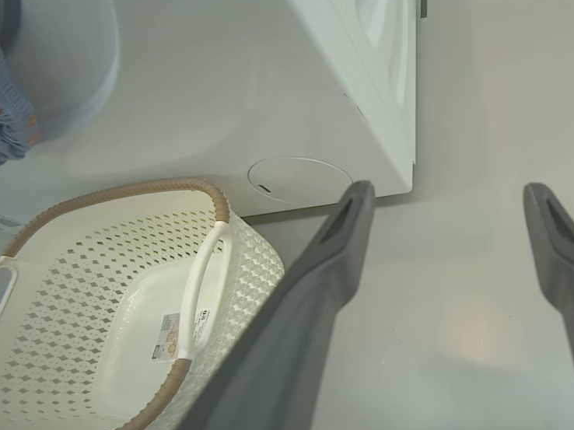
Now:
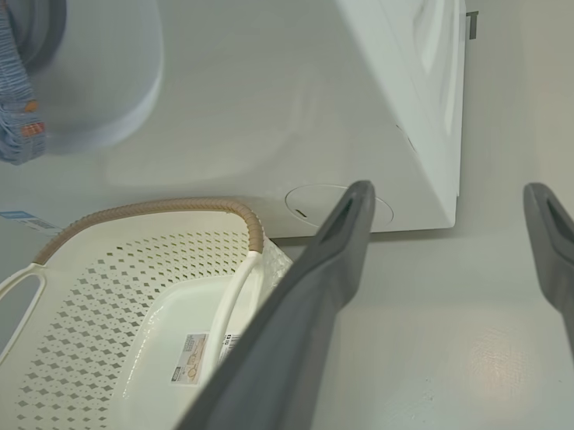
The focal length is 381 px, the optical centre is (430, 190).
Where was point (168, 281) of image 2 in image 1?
[140, 268]
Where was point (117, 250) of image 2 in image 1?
[86, 239]
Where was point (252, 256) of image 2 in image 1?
[218, 226]
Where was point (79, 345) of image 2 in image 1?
[57, 333]
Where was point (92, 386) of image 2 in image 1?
[73, 371]
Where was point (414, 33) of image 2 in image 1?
[358, 11]
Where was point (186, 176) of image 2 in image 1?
[149, 159]
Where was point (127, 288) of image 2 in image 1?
[100, 277]
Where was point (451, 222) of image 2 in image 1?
[409, 188]
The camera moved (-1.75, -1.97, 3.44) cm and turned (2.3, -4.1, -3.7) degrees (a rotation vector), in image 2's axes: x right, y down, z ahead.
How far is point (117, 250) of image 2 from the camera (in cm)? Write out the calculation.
Match in image 1: (86, 239)
Lens distortion: too large to triangulate
Depth by eye ≈ 45.3 cm
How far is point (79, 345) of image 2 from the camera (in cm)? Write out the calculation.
Match in image 1: (57, 333)
Lens distortion: too large to triangulate
Depth by eye ≈ 42.9 cm
